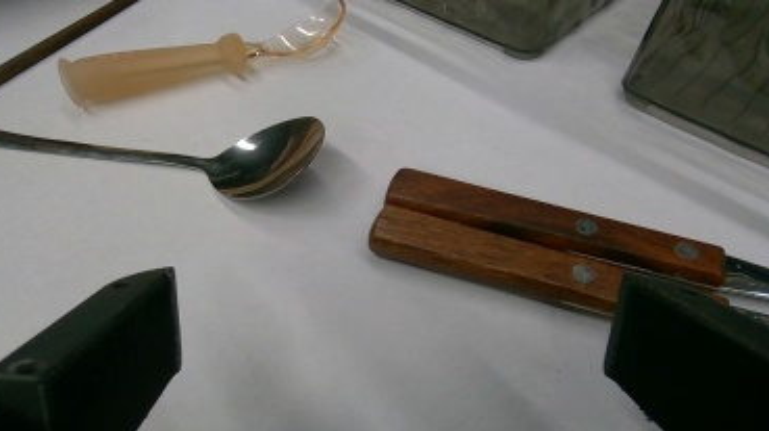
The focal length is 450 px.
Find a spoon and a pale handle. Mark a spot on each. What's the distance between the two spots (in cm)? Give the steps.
Spoon: pixel (263, 161), depth ≈ 15.3 cm
Pale handle: pixel (111, 78), depth ≈ 19.4 cm
Offset across the image ≈ 8.6 cm
Depth offset = 19.4 − 15.3 = 4.1 cm
Distance = √(offset across the image² + depth offset²) = √(8.6² + 4.1²) = 9.5 cm
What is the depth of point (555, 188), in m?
0.15
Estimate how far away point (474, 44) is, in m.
0.21
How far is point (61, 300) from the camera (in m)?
0.14
